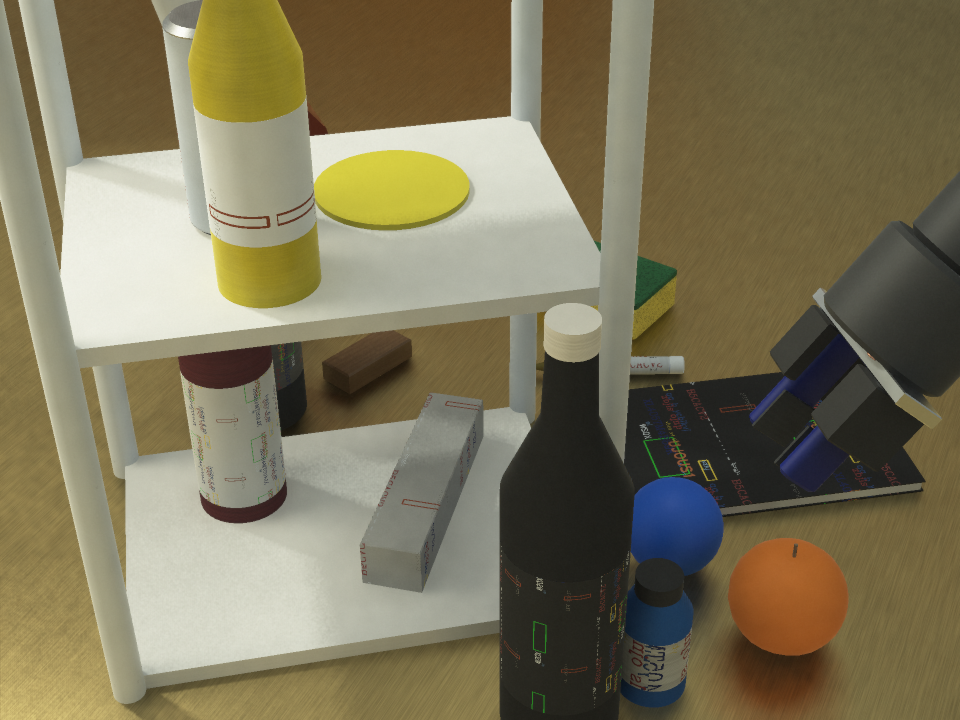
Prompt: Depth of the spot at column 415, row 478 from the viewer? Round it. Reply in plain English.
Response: It's about 103 cm away.

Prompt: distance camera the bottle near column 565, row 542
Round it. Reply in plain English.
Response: About 78 cm from the camera.

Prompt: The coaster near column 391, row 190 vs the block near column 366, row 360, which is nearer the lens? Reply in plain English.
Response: The coaster is nearer the lens.

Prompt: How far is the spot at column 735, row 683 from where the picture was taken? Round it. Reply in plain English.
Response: I'd estimate 93 cm.

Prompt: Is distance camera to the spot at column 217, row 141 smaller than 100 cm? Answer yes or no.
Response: Yes.

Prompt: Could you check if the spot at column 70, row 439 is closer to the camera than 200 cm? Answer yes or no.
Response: Yes.

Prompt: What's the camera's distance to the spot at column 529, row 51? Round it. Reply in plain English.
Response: Maybe 97 cm.

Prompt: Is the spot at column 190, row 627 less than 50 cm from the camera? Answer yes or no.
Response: No.

